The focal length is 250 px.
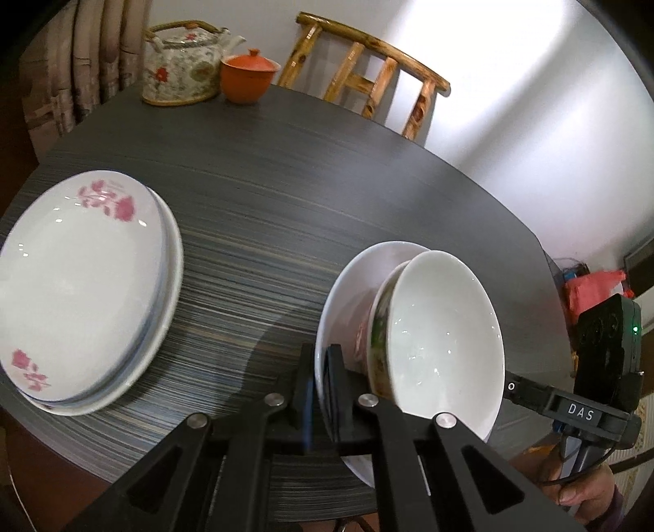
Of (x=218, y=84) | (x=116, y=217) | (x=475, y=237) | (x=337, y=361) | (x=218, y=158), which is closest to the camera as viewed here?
(x=337, y=361)

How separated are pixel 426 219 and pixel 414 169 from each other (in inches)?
5.00

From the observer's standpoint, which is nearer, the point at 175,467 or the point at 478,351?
the point at 175,467

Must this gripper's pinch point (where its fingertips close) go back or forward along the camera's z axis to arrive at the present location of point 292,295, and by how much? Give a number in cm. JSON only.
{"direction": "forward", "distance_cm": 6.4}

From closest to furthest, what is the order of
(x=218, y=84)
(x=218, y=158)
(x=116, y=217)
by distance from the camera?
(x=116, y=217), (x=218, y=158), (x=218, y=84)

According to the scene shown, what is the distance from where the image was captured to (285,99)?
1.126ft

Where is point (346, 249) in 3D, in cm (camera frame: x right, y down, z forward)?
(2.3, -3.2, 23.7)

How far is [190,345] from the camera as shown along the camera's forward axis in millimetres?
148

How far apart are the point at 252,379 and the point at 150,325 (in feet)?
0.25

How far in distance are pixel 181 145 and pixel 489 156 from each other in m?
0.82

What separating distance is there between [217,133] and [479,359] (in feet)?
1.13

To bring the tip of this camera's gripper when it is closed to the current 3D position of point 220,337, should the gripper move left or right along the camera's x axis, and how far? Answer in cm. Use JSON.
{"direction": "left", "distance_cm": 6.9}

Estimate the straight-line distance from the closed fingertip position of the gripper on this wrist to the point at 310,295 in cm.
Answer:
7.5

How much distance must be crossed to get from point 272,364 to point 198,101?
370 mm

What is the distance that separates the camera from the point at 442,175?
0.43 metres

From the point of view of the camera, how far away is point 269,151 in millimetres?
262

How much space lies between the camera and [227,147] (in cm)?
24.1

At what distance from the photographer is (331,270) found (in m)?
0.22

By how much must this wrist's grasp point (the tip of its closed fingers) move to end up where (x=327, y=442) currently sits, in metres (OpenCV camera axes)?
(0.004, 0.079, 0.022)

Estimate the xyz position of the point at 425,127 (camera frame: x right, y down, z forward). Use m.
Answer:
(0.295, -0.444, 0.576)

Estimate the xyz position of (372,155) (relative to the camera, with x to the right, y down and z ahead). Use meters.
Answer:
(0.077, -0.195, 0.345)

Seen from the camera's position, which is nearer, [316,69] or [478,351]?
[478,351]

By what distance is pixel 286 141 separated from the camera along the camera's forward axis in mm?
282

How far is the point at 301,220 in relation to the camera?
0.23 m

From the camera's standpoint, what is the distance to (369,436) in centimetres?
6.5

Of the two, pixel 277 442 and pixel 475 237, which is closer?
pixel 277 442
